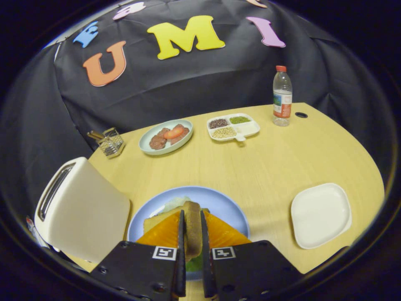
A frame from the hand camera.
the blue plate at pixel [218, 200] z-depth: 8.4 inches
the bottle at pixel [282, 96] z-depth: 12.9 inches
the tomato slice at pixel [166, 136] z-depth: 17.5 inches
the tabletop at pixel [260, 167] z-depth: 11.3 inches
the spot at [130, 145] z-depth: 19.6 inches
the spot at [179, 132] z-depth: 17.6 inches
